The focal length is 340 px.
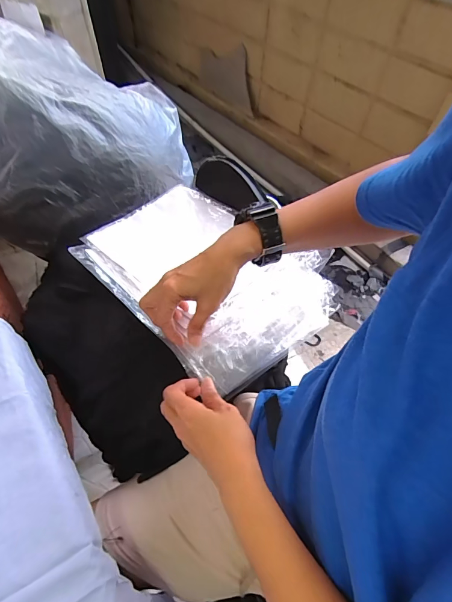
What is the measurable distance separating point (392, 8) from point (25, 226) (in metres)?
1.312

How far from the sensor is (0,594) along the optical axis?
304 mm

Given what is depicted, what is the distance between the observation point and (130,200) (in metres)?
0.680

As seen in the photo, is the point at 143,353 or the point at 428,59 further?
the point at 428,59

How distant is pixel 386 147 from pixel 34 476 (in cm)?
151.5

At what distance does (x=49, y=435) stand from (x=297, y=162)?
1.628 m

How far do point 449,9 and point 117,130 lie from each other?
1090 millimetres

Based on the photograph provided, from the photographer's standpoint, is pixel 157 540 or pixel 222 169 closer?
pixel 157 540

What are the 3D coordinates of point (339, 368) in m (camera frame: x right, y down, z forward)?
(0.084, 0.052, 0.256)

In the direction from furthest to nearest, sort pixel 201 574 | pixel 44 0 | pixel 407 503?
pixel 44 0 → pixel 201 574 → pixel 407 503

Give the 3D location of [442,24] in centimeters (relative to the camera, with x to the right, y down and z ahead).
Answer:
(63.8, -81.3, 111.6)

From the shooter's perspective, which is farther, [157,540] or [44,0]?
[44,0]

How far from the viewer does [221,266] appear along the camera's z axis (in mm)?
380

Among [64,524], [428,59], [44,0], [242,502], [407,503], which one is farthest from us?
[428,59]

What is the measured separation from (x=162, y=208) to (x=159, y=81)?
1.806 metres

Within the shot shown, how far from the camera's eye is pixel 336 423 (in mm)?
241

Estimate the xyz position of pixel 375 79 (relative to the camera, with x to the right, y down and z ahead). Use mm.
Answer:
(531, -785, 1318)

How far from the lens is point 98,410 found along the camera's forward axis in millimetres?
480

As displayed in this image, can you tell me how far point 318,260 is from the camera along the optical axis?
1.644 feet

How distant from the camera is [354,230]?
39.8 centimetres

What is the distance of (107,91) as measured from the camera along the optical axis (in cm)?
68.0

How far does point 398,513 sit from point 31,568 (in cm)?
35.1

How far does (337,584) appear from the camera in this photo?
0.858 feet
